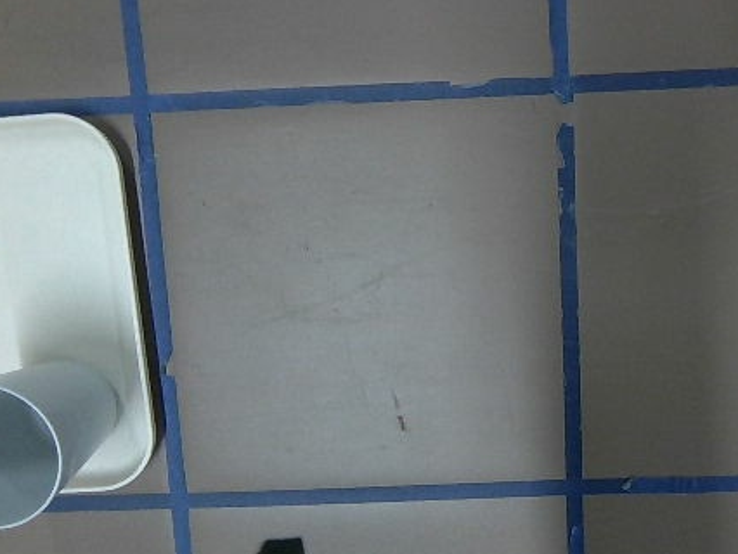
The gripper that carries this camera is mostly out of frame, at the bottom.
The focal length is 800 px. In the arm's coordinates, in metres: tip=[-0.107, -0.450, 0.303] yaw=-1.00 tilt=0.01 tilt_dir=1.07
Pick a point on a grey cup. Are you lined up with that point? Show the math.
Grey cup: pixel (6, 445)
Spot straight below the gripper: (513, 308)
Offset right in the picture ≈ -0.290 m
Offset up in the picture ≈ -0.070 m
Picture right, in the arm's axes = (cos(yaw), sin(yaw)) = (cos(-1.00), sin(-1.00)) = (0.540, -0.841)
Picture up, in the arm's axes = (-sin(yaw), cos(yaw)) = (0.841, 0.540)
Move = offset right × picture right + offset up × picture up = -0.290 × (0.540, -0.841) + (-0.070) × (0.841, 0.540) = (-0.215, 0.206) m
Target = tip + move = (-0.107, -0.450) + (-0.215, 0.206) = (-0.322, -0.244) m
Distance to move = √((-0.215)² + 0.206²) = 0.298 m
Lined up (within 0.02 m)? 0.298 ≥ 0.02, so no
